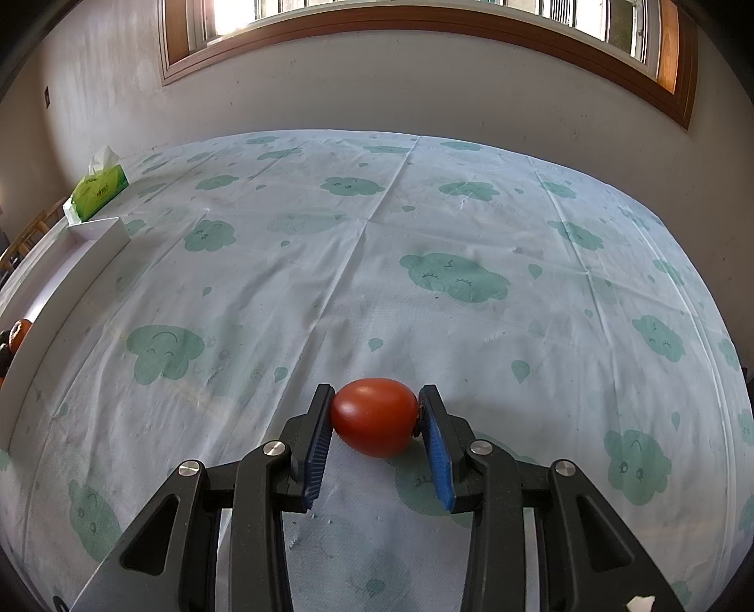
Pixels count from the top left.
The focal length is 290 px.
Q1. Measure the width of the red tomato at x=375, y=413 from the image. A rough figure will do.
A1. Looks like 0.03 meters.

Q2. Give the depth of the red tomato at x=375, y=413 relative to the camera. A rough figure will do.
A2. 0.09 meters from the camera.

